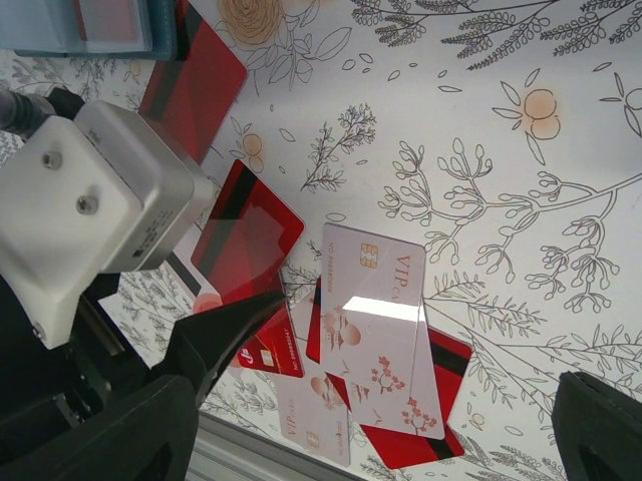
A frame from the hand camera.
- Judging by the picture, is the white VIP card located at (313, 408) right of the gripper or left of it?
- Left.
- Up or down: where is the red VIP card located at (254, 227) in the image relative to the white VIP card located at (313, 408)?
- Up.
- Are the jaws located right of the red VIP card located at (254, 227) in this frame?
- Yep.
